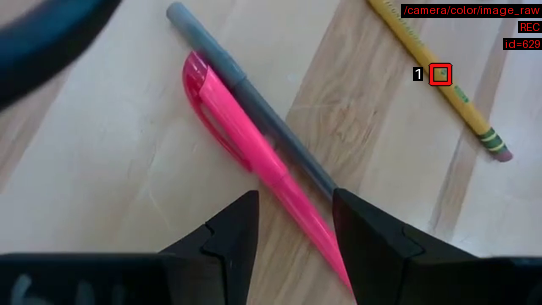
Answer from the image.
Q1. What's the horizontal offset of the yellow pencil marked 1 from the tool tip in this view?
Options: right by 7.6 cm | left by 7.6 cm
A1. right by 7.6 cm

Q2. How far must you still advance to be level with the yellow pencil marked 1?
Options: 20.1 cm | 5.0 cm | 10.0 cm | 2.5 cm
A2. 5.0 cm

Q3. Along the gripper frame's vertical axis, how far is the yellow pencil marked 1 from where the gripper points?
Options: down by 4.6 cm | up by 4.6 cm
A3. up by 4.6 cm

